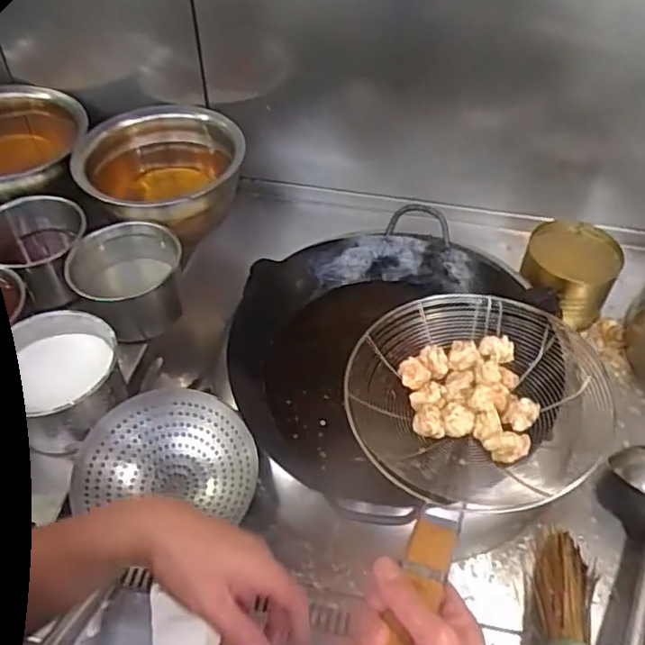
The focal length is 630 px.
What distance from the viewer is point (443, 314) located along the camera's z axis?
0.753 meters

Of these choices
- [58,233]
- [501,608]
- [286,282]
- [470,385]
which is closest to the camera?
[470,385]

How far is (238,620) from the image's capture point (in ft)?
1.536

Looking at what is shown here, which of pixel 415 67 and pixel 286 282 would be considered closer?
pixel 286 282

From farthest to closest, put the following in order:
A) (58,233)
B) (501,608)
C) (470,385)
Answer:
(58,233)
(501,608)
(470,385)

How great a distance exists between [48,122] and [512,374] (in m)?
1.136

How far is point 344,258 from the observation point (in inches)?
39.87

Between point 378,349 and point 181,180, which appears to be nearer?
point 378,349

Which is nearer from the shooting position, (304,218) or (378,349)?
(378,349)

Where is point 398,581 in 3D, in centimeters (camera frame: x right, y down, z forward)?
(5.3, 18.0, 43.9)

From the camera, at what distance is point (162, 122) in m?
1.293

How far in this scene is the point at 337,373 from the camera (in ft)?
2.883

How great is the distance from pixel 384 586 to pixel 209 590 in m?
0.129

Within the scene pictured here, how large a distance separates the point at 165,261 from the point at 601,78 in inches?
32.76

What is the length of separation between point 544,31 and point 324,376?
67.1 centimetres

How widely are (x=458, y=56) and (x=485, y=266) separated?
0.395 metres

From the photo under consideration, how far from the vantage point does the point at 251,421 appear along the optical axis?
84.4 cm

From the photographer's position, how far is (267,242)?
1.461 m

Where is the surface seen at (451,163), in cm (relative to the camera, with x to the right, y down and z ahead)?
(25.5, -31.4, 124.6)

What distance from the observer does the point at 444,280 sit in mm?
1026

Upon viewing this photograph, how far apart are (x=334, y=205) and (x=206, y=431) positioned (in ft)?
2.121

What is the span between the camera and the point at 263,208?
1.432 metres

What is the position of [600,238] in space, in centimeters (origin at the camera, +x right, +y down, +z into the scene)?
(49.0, -14.9, 111.4)
